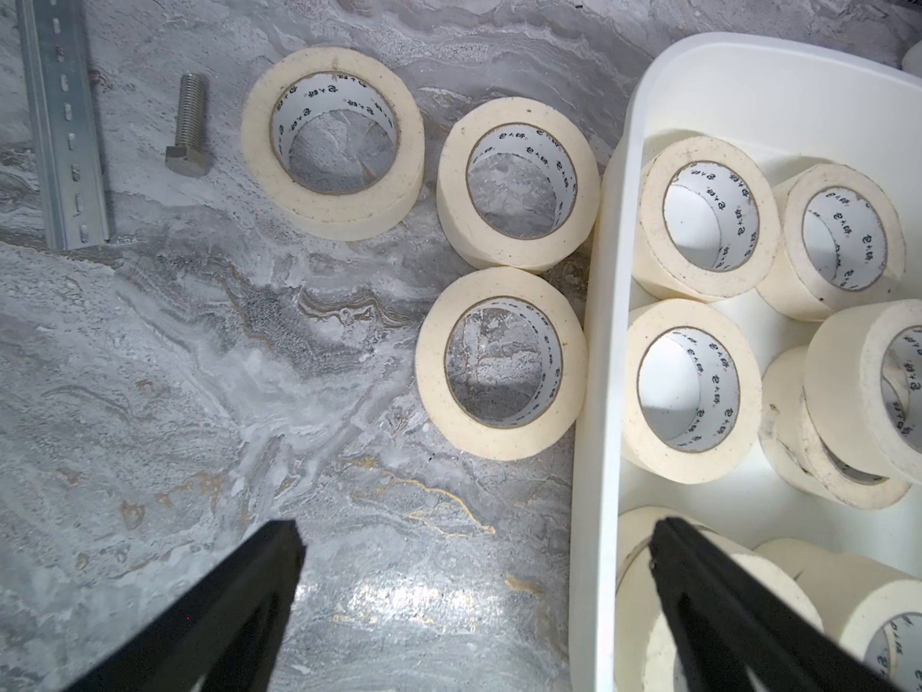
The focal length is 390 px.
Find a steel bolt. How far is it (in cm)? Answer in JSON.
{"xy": [186, 160], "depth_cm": 24.8}
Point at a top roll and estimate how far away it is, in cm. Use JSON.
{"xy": [321, 80], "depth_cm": 25.9}
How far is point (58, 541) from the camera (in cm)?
22.9
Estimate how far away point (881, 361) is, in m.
0.250
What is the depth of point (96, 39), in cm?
26.7
